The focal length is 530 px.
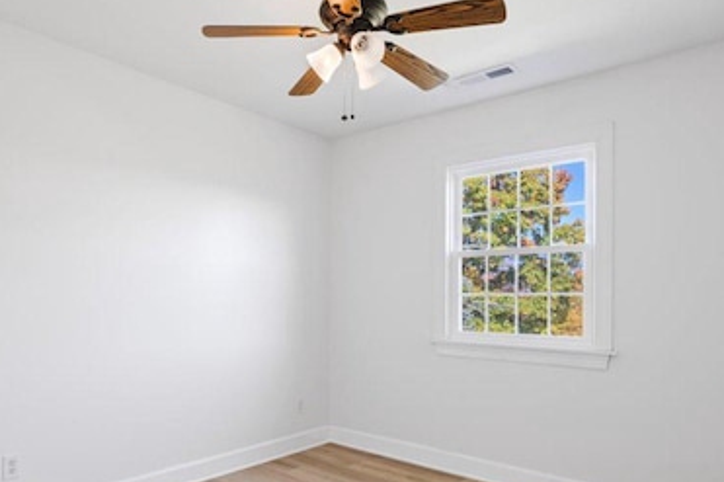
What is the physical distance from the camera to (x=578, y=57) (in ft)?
10.4

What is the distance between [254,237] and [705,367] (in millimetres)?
2931

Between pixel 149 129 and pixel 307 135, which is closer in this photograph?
pixel 149 129

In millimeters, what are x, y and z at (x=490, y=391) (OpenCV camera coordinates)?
(864, 1027, 3562)

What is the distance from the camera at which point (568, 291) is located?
3.40 metres

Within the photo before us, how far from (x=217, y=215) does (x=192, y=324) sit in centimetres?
78

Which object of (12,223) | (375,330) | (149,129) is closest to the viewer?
(12,223)

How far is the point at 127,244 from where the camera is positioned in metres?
3.17

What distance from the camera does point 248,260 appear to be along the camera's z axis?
3918 millimetres

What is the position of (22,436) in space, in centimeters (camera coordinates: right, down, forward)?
(-177, 102, 260)

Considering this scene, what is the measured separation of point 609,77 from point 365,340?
2459mm

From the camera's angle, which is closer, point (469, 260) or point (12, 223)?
point (12, 223)

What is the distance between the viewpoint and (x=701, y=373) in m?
2.84

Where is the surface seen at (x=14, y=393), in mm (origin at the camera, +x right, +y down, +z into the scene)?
(-1792, 788, 2599)

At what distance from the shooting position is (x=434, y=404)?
150 inches

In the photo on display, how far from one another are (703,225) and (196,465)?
3328mm

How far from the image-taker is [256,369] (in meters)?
3.89

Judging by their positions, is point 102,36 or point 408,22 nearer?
point 408,22

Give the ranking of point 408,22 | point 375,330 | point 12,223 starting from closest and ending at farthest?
1. point 408,22
2. point 12,223
3. point 375,330

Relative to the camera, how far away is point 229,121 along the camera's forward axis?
387cm

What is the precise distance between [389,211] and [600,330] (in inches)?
69.7

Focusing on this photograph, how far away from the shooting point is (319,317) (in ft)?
14.6

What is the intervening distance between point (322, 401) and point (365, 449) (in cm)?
55
